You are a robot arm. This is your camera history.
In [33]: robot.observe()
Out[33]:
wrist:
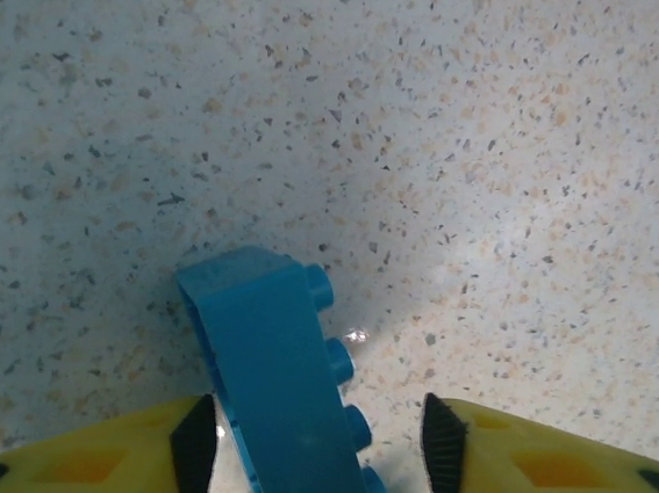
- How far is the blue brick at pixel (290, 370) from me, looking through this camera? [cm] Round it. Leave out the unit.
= 8
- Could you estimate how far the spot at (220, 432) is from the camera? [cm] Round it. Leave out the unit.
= 11
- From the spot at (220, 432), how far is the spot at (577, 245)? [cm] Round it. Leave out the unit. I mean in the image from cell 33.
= 13
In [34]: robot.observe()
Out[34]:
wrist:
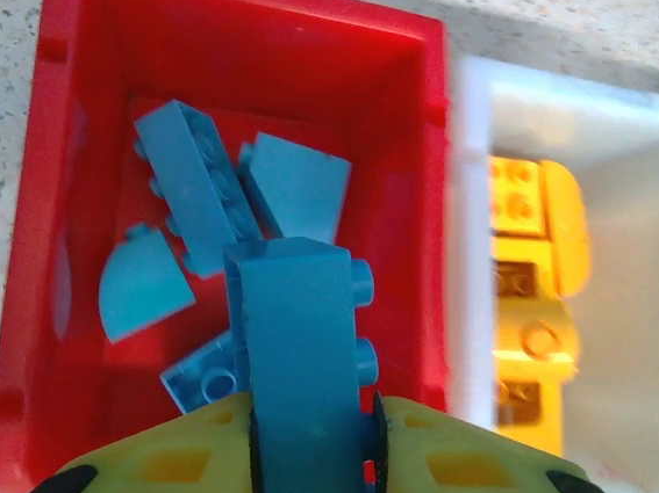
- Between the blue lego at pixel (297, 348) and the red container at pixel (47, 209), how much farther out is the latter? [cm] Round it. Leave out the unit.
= 3
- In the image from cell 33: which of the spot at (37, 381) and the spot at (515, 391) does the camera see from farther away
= spot at (515, 391)
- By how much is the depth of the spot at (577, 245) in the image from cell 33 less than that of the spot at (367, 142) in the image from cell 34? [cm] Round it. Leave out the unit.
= 3
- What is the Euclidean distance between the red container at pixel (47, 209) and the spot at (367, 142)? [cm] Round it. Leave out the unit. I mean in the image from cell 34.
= 12
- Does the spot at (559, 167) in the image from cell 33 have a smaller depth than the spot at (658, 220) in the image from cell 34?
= yes
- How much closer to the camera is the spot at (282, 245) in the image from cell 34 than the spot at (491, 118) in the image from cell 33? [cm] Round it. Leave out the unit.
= 4
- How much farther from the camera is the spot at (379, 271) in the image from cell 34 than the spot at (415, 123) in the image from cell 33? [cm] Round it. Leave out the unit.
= 5
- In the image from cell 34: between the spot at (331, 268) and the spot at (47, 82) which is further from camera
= spot at (47, 82)
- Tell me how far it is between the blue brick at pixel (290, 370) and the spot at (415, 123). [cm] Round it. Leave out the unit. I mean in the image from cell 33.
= 8
